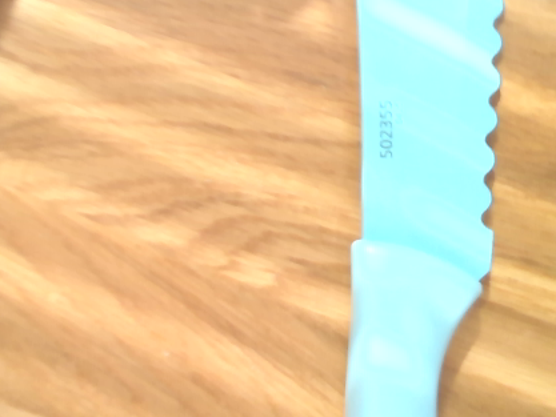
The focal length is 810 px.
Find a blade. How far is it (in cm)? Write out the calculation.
Position in the image: (431, 5)
Opposite edges: (359, 39), (500, 39)
Size in pixels = 500 - 359 = 141 px
Actual size ≈ 3.7 cm
Depth = focal length * actual size / size in pixels = 810 * 3.7 / 141 = 21.3 cm
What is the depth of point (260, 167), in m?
0.21
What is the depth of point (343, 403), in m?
0.21
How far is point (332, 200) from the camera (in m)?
0.21
